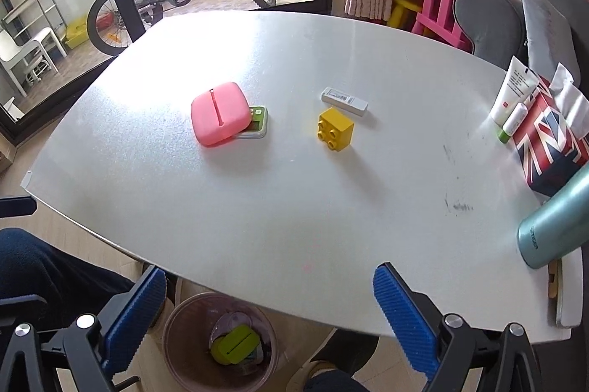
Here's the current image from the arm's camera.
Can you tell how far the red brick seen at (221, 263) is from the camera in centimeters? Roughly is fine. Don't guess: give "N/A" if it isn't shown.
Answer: N/A
What's the camera depth reading for the pink flat case seen at (220, 113) in centimeters? Roughly is fine. Don't guess: give "N/A" if it isn't shown.
Answer: About 28 centimetres.
Find a round pinkish bin. Give the pixel, then the depth in centimeters. Don't guess: give "N/A" if it isn't shown.
Answer: (184, 344), 46 centimetres
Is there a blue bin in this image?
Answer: No.
how wide would u say the yellow toy brick seen at (335, 130) is
Use centimeters. Roughly is fine. Don't guess: give "N/A" if it isn't shown.
Answer: About 4 centimetres.
